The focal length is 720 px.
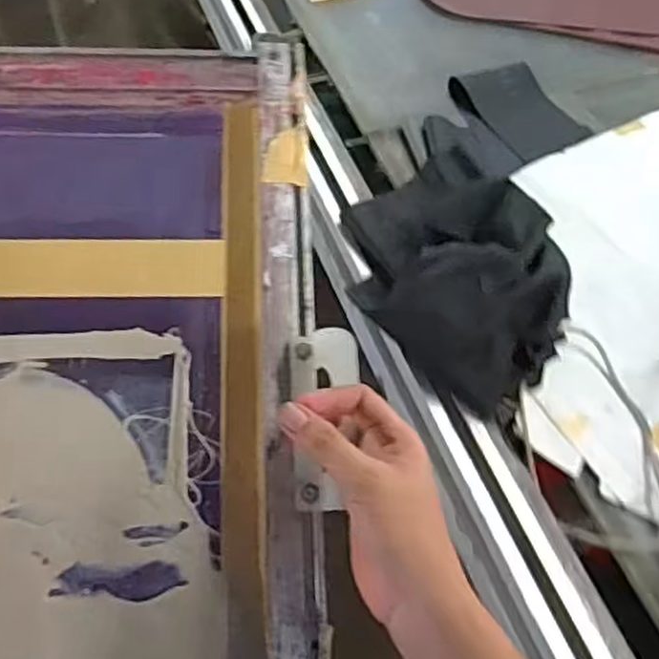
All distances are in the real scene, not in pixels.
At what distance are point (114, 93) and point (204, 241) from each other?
15.0 cm

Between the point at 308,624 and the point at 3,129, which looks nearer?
the point at 308,624

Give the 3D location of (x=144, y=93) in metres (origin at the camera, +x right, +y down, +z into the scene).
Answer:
(-0.157, -0.202, 0.580)

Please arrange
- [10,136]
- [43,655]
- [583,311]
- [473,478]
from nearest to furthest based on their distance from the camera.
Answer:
[43,655] → [10,136] → [473,478] → [583,311]

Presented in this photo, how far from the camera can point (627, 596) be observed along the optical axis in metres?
0.786

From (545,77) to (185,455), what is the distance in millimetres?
959

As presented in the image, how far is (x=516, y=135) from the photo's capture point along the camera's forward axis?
1132 millimetres

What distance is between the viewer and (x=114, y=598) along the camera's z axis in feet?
1.658

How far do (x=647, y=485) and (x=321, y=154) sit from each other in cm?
57.4

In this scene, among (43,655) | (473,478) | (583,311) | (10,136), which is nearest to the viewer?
(43,655)

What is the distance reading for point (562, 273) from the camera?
0.852 metres

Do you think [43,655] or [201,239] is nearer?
[43,655]

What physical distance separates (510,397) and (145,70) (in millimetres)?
531

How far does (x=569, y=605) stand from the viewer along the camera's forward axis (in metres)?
0.747

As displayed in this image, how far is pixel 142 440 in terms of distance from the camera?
1.733ft

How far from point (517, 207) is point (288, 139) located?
401mm

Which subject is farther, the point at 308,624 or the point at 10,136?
the point at 10,136

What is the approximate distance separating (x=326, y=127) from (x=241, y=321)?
604 millimetres

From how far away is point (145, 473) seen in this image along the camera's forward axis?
52.3cm

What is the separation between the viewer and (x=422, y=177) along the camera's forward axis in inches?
39.43

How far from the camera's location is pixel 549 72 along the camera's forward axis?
120.2cm

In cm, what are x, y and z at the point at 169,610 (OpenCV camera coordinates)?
(-11.0, 18.3, 51.0)

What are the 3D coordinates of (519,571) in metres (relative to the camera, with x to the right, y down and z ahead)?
(0.178, 0.225, 0.757)
